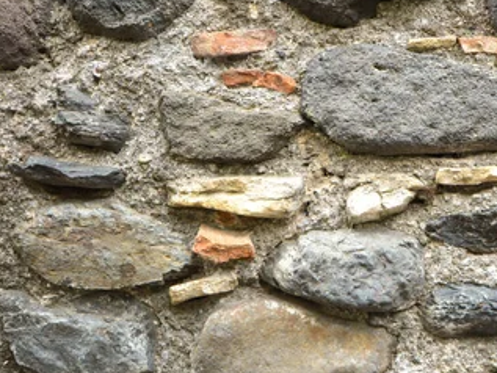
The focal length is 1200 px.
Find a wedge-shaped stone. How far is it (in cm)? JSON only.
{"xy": [287, 356], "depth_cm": 140.3}
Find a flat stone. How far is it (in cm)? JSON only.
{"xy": [416, 102], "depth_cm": 143.6}
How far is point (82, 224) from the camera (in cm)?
142.0
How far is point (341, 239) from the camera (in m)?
1.411
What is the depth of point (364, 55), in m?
1.449
